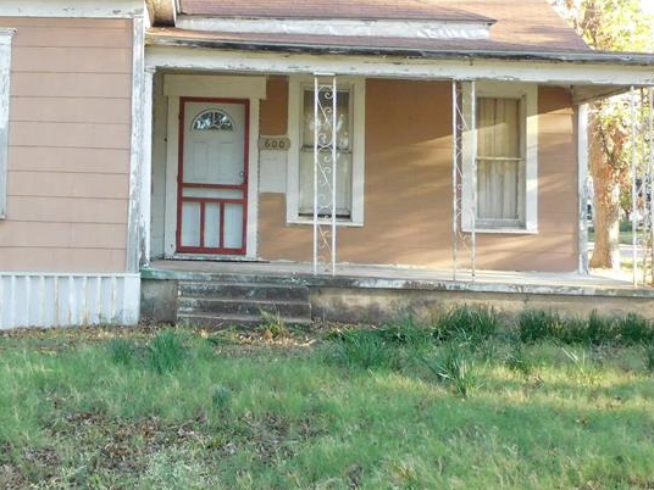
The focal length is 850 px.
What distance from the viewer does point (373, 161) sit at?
1155cm

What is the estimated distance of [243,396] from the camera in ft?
19.6

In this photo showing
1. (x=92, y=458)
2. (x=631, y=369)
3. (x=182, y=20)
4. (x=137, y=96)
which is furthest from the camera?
(x=182, y=20)

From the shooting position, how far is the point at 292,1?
38.4 feet

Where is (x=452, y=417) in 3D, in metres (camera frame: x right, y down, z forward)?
(0.79, 1.10, 5.81)

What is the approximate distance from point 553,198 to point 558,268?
0.94 meters

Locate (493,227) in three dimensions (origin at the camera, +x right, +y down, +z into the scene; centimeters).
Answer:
(219, -26, 1184)

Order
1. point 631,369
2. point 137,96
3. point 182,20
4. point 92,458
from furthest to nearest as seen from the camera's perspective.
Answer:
1. point 182,20
2. point 137,96
3. point 631,369
4. point 92,458

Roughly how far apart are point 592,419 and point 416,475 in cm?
176

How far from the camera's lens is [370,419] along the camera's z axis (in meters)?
5.76

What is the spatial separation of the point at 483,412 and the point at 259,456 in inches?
65.0

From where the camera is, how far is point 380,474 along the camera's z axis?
15.7 ft

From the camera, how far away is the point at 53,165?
353 inches

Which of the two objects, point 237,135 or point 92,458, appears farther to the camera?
point 237,135

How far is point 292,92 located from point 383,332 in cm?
426

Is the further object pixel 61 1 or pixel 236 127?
pixel 236 127

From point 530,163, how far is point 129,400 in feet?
24.6

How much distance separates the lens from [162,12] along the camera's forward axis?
10.2 meters

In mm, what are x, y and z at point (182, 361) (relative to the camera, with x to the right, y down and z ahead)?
(-1169, 934, 6897)

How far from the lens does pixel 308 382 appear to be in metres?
6.52

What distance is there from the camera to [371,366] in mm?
7085

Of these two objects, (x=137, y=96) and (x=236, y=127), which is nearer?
(x=137, y=96)

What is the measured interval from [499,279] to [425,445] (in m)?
5.49
